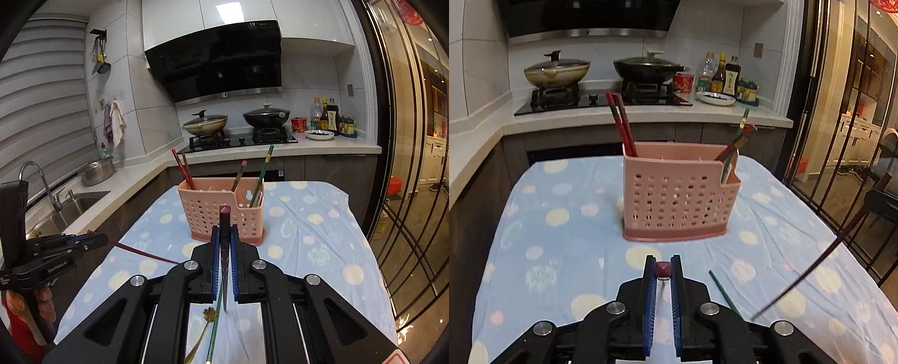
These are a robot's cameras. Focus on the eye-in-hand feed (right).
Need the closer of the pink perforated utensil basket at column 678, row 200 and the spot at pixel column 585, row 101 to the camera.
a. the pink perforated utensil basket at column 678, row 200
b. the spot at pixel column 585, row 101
a
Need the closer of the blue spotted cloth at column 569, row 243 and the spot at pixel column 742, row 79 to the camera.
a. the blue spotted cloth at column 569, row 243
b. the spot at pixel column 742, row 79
a
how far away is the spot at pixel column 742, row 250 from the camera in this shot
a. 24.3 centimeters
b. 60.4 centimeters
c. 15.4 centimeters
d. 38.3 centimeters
d
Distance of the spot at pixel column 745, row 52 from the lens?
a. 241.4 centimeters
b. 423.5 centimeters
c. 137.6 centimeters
c
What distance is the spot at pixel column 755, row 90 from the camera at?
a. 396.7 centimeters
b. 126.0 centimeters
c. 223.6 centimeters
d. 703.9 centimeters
b
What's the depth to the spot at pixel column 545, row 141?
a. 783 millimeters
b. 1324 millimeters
a
